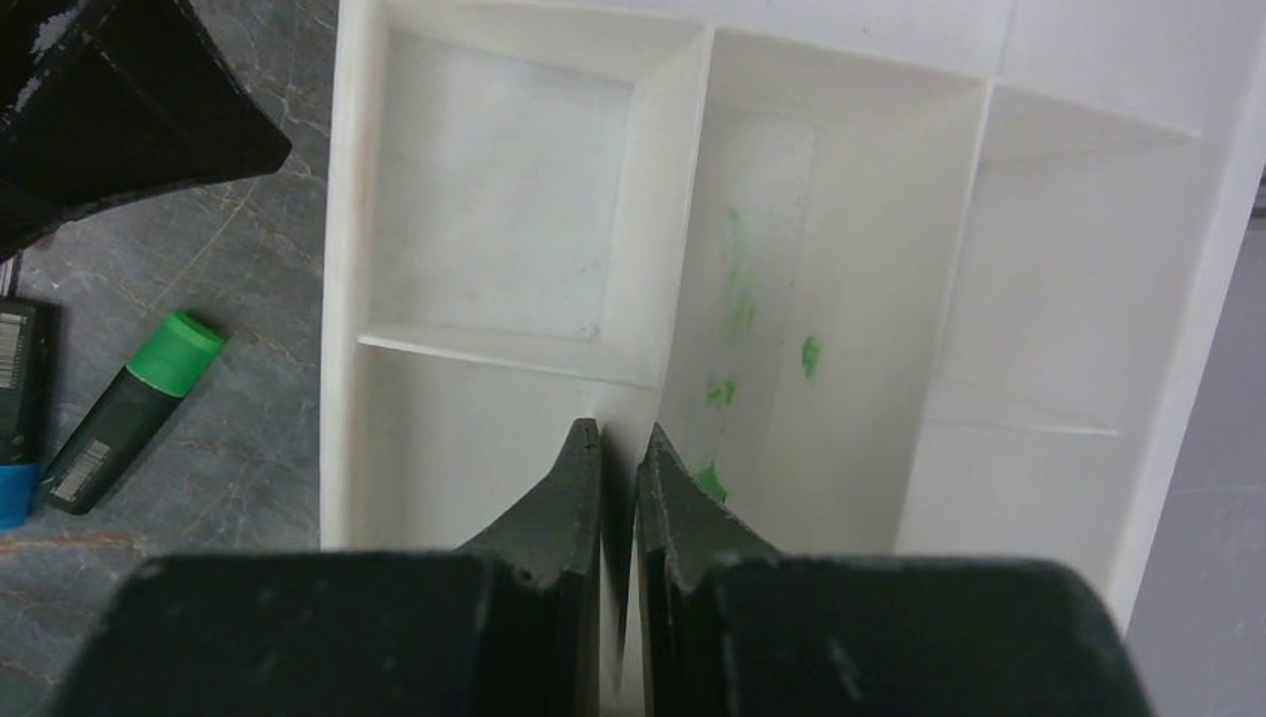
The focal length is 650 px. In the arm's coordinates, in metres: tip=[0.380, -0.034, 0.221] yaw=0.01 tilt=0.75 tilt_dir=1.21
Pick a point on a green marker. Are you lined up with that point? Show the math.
Green marker: pixel (156, 380)
Spot straight below the gripper: (502, 316)
Offset right in the picture ≈ -0.162 m
Offset up in the picture ≈ -0.020 m
Picture right, in the arm's axes = (cos(yaw), sin(yaw)) = (cos(0.01), sin(0.01)) = (1.000, 0.010)
Picture up, in the arm's axes = (-sin(yaw), cos(yaw)) = (-0.010, 1.000)
Move = offset right × picture right + offset up × picture up = -0.162 × (1.000, 0.010) + (-0.020) × (-0.010, 1.000) = (-0.162, -0.022) m
Target = tip + move = (0.380, -0.034) + (-0.162, -0.022) = (0.218, -0.056) m
Distance to move = √((-0.162)² + (-0.022)²) = 0.163 m
Lined up (within 0.02 m)? 0.163 ≥ 0.02, so no
